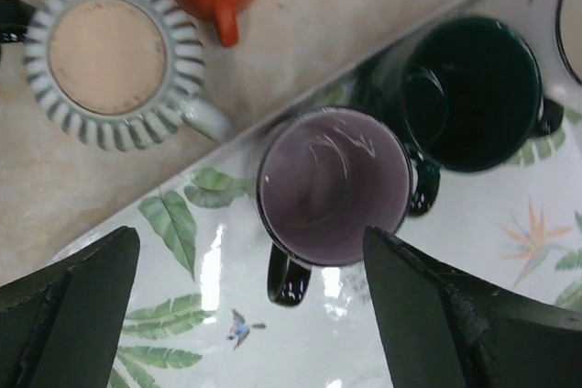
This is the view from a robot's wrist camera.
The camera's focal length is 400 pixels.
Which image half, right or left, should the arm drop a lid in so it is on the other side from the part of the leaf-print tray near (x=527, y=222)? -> left
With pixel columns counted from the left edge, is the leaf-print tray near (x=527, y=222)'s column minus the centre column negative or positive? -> positive
